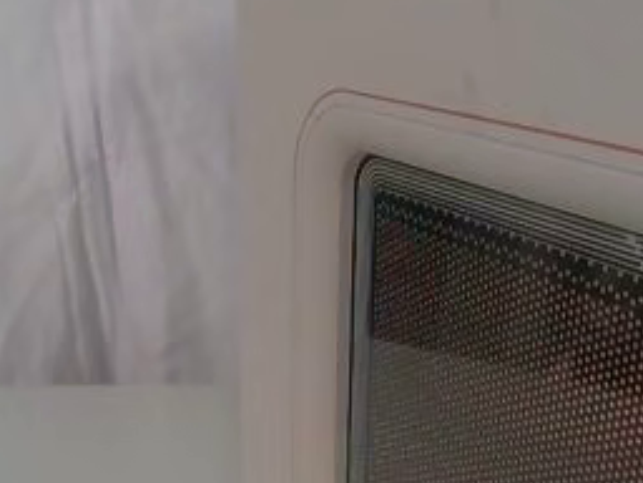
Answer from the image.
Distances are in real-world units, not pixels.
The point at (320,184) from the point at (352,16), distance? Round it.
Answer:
5 cm.
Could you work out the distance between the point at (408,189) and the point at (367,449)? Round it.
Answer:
8 cm.
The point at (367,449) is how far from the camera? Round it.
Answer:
29 cm.
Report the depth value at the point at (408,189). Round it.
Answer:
25 cm.
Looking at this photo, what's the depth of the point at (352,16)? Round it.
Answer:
25 cm.
